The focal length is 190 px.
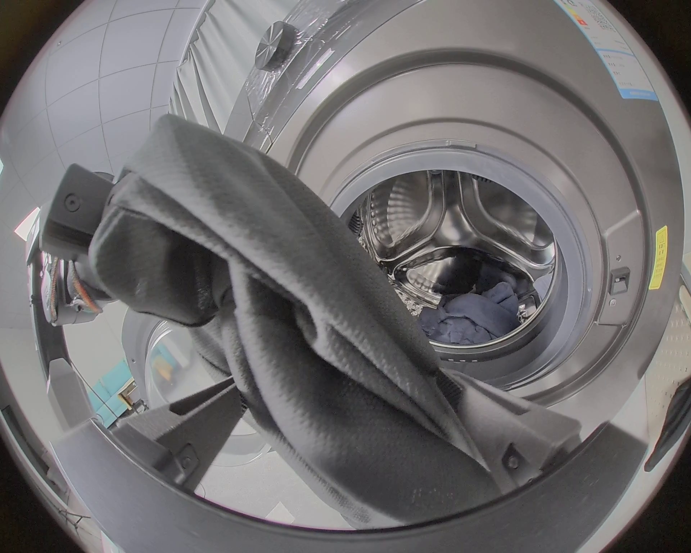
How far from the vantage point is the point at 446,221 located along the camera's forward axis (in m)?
0.392

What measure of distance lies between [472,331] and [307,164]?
15.05 inches

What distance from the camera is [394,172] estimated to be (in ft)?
0.467

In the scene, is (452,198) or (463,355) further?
(452,198)

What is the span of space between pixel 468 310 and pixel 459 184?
262 millimetres

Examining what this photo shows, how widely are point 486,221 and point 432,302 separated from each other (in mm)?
286

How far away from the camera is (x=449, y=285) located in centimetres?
51.8

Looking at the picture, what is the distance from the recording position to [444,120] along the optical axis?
0.103 meters

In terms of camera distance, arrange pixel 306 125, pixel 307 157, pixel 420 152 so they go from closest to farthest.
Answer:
pixel 420 152 → pixel 306 125 → pixel 307 157

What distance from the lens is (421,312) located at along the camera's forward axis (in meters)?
0.514

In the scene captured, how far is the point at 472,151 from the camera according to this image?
0.334ft

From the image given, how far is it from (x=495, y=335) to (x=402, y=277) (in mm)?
331

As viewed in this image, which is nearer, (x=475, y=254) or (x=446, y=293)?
(x=475, y=254)

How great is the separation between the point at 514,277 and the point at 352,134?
485mm

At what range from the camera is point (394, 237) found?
0.510 metres

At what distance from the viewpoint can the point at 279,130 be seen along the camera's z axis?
0.173 m

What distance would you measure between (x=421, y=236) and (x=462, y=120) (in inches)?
14.71

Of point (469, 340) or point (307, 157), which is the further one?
point (469, 340)

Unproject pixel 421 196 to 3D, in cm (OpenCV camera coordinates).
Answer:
(17.8, -18.7, 40.0)

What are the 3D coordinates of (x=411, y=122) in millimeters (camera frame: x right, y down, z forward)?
(52, -121, 116)

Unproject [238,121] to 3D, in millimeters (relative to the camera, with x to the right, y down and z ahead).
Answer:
(-154, -222, 197)

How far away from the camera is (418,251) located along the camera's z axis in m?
0.490

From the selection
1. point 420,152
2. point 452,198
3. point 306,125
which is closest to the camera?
point 420,152
